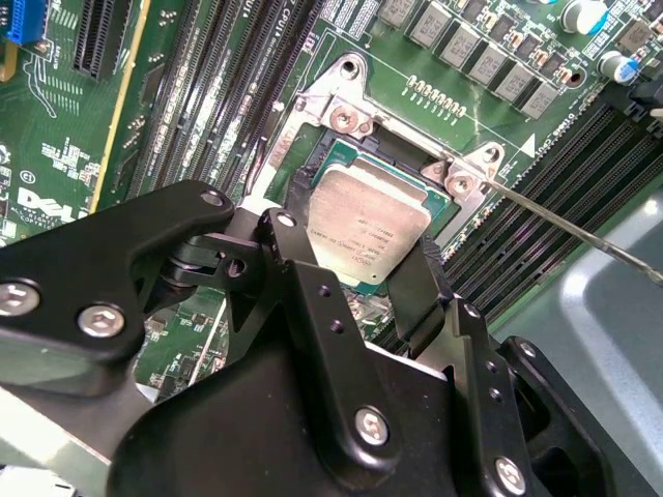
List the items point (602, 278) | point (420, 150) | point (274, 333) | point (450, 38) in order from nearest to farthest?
point (274, 333), point (450, 38), point (420, 150), point (602, 278)

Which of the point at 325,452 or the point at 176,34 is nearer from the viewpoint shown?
the point at 325,452

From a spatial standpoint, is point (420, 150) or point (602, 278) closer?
point (420, 150)

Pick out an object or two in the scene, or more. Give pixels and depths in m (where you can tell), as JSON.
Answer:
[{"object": "thin wire locking lever", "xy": [581, 234]}, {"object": "cpu", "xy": [368, 223], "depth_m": 0.145}]

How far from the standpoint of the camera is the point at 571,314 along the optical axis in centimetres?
16.3

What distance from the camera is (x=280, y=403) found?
6.8 cm

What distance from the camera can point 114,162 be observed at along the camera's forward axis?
113 mm

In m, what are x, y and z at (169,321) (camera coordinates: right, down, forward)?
(-0.074, 0.035, 0.188)

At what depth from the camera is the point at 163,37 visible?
0.342ft

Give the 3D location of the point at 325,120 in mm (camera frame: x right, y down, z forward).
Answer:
(-1, -39, 128)

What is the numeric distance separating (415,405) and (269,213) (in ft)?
0.204

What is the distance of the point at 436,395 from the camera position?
8.8 centimetres

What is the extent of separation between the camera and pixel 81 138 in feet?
0.450

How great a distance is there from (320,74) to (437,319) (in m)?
0.082

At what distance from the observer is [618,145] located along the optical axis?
135 mm

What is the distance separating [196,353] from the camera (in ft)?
0.663

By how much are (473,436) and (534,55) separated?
0.108m

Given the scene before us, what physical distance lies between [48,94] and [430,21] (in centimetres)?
11.9
